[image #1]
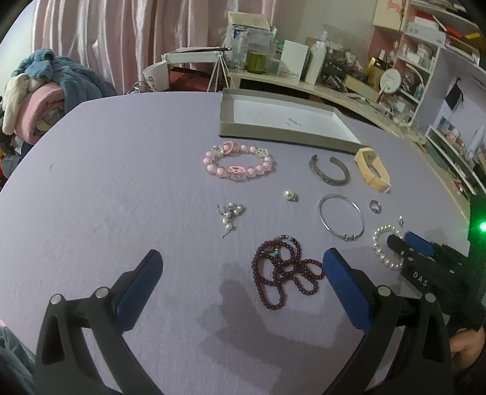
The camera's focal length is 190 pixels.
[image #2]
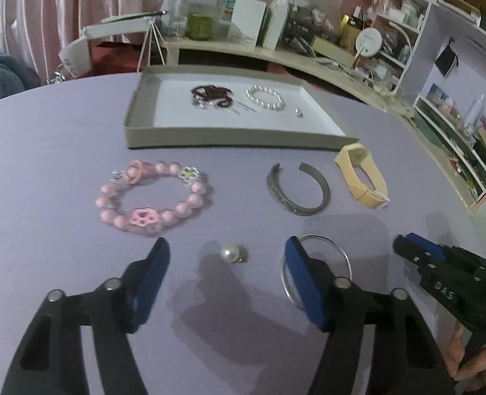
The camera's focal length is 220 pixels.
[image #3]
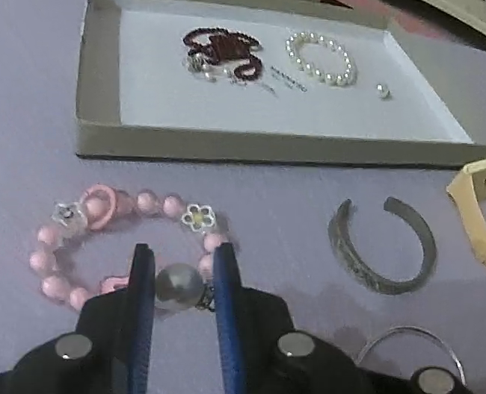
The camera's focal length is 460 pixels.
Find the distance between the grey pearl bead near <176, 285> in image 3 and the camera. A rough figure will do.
13 cm
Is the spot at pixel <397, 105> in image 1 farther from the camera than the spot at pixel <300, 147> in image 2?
yes
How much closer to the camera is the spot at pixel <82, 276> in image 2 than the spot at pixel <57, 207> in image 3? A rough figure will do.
9 cm
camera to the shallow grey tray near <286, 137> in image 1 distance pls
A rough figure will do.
30 cm
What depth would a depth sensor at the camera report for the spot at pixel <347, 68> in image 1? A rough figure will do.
84 cm
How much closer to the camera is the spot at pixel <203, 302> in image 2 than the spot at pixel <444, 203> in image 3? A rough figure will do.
17 cm
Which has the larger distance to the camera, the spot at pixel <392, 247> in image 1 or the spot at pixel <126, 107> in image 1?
the spot at pixel <126, 107> in image 1
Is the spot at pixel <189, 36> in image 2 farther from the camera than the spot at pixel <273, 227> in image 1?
yes
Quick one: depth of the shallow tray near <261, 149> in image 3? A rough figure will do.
27 cm
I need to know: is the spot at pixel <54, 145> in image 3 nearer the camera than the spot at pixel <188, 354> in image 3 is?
no
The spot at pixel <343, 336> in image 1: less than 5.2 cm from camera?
no
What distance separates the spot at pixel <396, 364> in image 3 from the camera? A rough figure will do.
21 cm
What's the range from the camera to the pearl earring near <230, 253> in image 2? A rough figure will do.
15 cm
